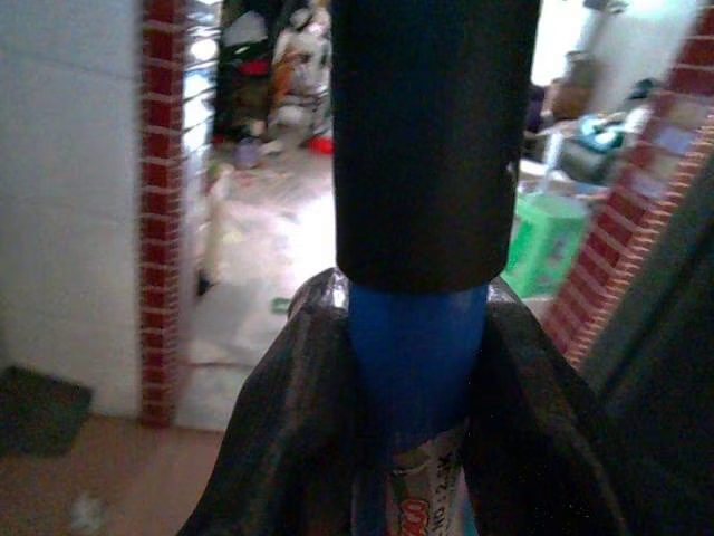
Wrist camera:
viewer distance to the surface at (585, 314)	37 in
Euclidean the surface at (669, 67)–the surface at (389, 421)	41 in
the surface at (190, 293) distance from viewpoint	36 in
distance from camera to the surface at (669, 67)	33 in
the surface at (474, 413) range from camera	3 in
nearer to lens (the surface at (389, 421) / the surface at (119, 163))	The surface at (389, 421)
estimated depth of the surface at (658, 175)	32 in
